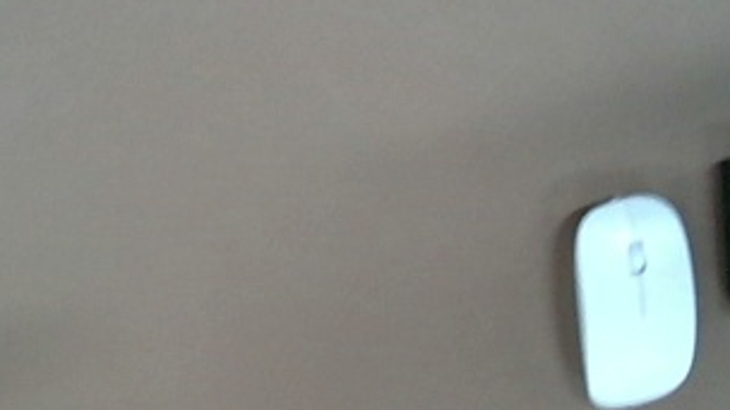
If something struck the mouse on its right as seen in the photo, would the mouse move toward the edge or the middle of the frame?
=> The middle
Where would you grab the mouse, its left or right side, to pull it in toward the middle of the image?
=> Left
